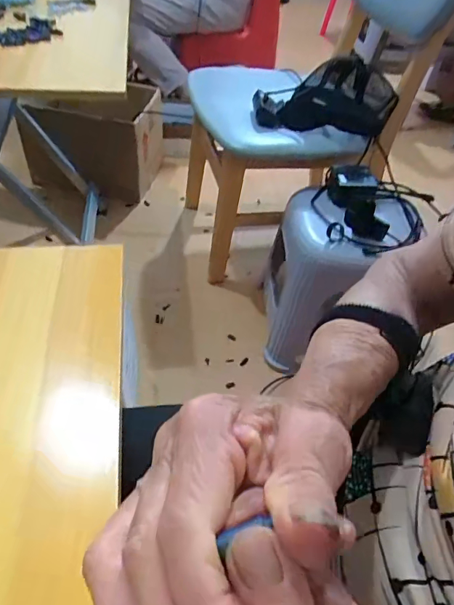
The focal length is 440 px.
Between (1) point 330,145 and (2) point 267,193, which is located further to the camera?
(2) point 267,193

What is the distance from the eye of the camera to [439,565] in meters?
0.238

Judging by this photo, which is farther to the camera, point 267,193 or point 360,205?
point 267,193

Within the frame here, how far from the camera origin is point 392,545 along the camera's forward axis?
0.872 feet

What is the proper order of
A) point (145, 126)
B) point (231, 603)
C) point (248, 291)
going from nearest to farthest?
1. point (231, 603)
2. point (248, 291)
3. point (145, 126)

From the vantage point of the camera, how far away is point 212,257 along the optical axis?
1135 millimetres

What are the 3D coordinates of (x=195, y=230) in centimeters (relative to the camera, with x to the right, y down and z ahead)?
(-9.2, -21.2, 130.0)

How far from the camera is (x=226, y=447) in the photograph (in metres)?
0.151

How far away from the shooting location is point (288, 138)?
0.883 m

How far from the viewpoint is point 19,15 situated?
2.977ft

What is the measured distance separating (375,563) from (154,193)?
1288mm

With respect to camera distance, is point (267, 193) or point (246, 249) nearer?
point (246, 249)

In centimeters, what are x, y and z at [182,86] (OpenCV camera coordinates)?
(-16.2, -79.1, 164.1)

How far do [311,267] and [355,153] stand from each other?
0.291 metres

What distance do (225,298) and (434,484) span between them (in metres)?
0.865

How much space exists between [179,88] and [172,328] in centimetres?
104.9

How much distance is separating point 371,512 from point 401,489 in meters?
0.025

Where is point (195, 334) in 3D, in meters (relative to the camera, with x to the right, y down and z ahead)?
(-0.073, 0.075, 1.023)

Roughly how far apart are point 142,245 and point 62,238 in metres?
0.272

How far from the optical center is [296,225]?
86.7 cm

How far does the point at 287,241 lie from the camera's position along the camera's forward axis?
2.917 feet

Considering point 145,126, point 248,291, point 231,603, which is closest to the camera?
point 231,603

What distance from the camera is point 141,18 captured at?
165.0cm
